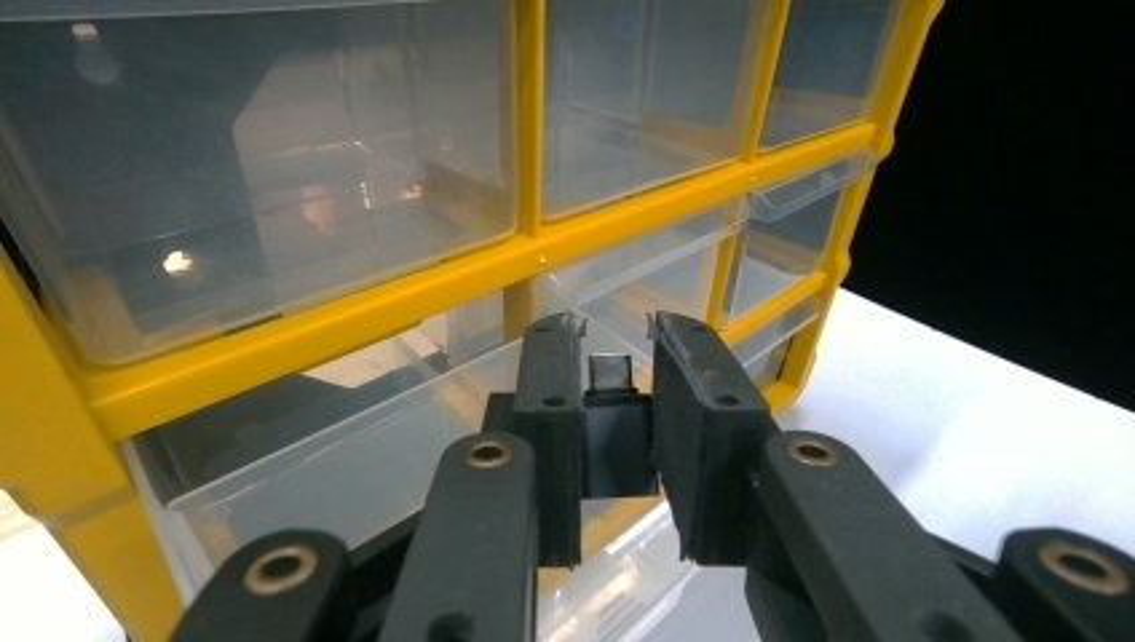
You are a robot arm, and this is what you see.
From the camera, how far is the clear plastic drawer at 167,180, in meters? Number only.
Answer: 0.118
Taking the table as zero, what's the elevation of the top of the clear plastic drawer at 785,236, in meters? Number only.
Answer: 0.195
